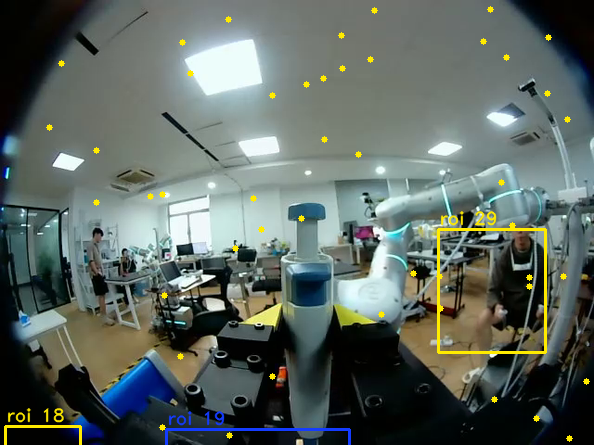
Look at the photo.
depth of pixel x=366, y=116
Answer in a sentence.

I'd say 2.29 m.

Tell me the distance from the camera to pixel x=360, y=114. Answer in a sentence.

It's about 2.25 m away.

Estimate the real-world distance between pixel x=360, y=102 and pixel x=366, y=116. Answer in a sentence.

The distance is about 0.35 m.

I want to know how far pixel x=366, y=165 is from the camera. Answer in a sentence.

It's roughly 4.25 m from the lens.

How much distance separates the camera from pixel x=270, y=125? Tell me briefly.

2.38 m, roughly.

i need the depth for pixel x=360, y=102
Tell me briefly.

Somewhere near 1.98 m.

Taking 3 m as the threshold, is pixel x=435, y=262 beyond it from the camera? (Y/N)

Y

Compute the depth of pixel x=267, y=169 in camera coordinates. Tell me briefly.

3.99 m.

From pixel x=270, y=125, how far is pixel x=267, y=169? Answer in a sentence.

They're about 1.64 m apart.

